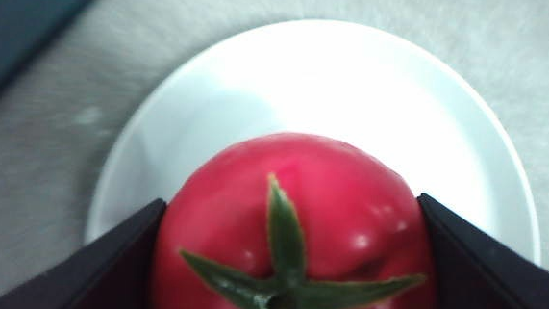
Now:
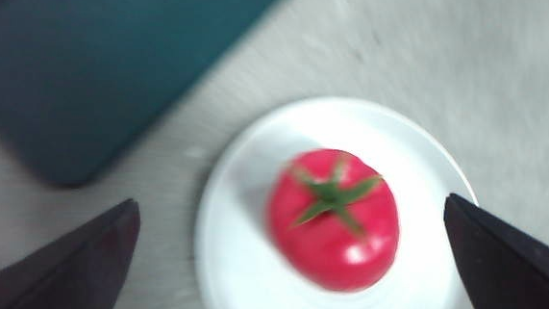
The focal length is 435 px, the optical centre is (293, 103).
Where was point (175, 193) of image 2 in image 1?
[63, 183]
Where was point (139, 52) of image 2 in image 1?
out of view
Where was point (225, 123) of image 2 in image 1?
[137, 67]
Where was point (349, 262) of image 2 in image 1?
hidden
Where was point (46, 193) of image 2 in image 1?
out of view
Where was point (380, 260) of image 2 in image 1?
hidden
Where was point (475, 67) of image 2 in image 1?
out of view
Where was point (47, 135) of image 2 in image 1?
out of view
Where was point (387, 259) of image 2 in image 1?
hidden
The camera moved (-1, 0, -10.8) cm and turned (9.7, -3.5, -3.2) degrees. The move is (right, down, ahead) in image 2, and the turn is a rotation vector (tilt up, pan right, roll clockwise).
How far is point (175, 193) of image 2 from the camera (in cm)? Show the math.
In image 1: (63, 183)
Lens distortion: small
Corrected for the turn = (63, 183) rotated by (-9.7, 3.5, 3.2) degrees = (81, 246)
Parallax in x = 81 - 175 = -94 px
Pixels from centre = 81 - 293 = -212 px
Depth = (focal length * move right - pixels from centre * move ahead) / parallax = (435 * (-1) - (-212) * (-10.8)) / (-94) = (-435 - 2289.6) / (-94) = -2724.6 / (-94) = 29.0 cm
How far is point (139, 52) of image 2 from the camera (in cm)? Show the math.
In image 1: out of view, so can't triangulate
Estimated depth ~ 32.1 cm
